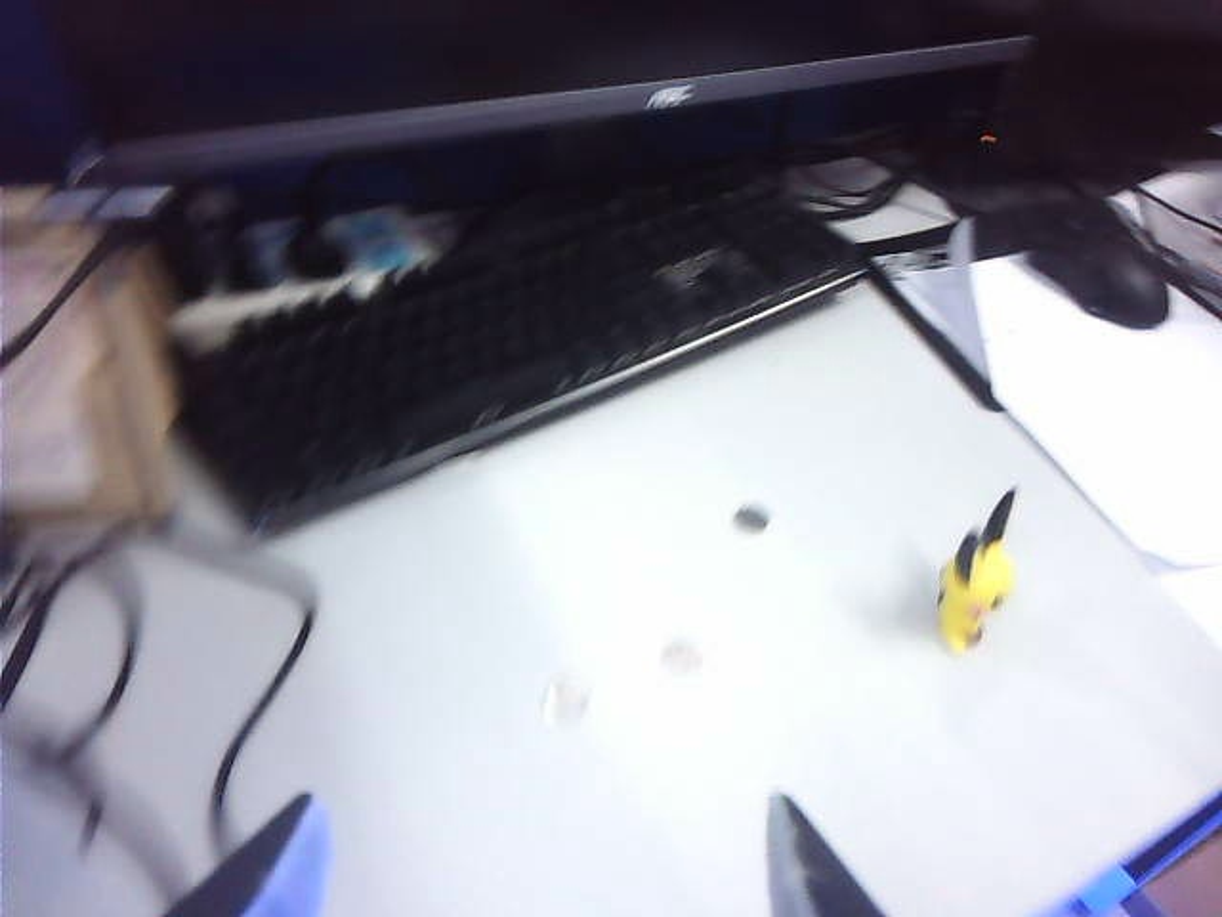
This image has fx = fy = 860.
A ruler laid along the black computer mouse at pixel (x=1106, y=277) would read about 8.2 cm.
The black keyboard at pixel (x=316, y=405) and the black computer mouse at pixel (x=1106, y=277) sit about 54.5 cm from each other.
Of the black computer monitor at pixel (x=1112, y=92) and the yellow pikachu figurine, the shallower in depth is the yellow pikachu figurine.
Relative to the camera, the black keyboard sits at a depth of 45.0 cm.
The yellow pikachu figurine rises 5.1 cm from the table.
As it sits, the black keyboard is 5.0 cm tall.
